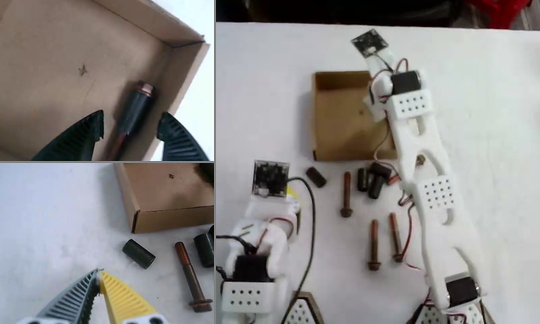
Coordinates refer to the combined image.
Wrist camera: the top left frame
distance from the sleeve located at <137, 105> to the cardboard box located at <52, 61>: 8 cm.
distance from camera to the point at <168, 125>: 11 cm.
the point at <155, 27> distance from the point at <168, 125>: 8 cm.
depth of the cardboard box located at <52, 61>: 16 cm.
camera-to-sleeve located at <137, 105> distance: 14 cm.
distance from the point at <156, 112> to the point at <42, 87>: 9 cm.
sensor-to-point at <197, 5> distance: 17 cm.
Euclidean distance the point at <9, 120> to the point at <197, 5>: 19 cm.
